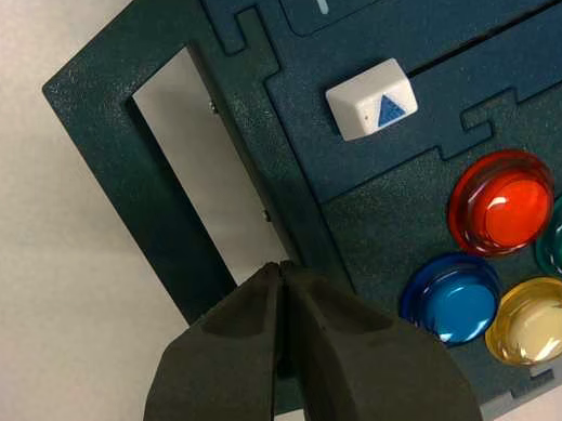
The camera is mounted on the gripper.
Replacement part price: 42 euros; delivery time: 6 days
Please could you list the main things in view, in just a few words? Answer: Board, round buttons, white knob, gripper fingers
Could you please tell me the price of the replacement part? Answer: 42 euros
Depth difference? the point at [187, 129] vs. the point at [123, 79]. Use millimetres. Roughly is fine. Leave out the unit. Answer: 92
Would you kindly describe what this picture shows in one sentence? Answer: Dark gripper fingers are positioned over a dark green and blue board with a rectangular opening, a white sliding knob and several round, colourful buttons.
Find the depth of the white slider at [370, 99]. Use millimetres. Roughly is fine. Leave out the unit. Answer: 108
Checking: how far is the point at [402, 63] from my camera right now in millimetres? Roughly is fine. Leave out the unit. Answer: 120
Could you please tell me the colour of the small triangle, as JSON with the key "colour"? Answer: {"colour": "blue"}
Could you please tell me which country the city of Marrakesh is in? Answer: Marrakesh is in Morocco.
